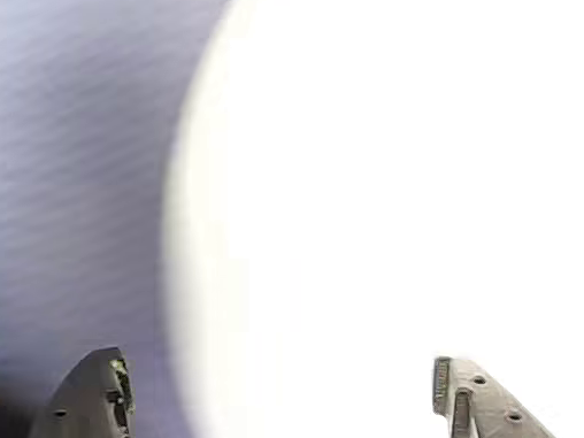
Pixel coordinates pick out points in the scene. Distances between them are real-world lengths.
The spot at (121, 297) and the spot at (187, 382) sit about 3.3 cm from each other.
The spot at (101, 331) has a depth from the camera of 17.8 cm.
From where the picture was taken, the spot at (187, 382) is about 18.4 cm away.
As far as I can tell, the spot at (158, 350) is 18.4 cm from the camera.
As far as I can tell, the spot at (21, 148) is 16.5 cm from the camera.
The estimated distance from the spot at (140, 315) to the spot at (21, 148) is 6.2 cm.
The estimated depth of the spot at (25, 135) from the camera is 16.4 cm.
